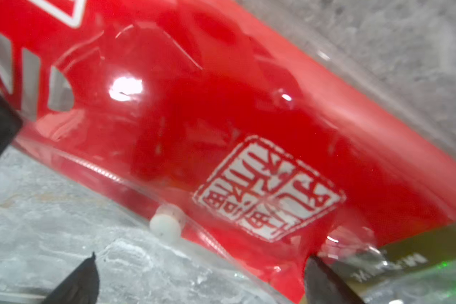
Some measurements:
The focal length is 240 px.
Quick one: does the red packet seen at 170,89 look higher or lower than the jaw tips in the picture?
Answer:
higher
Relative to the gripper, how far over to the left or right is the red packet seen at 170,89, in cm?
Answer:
left 0.7 centimetres
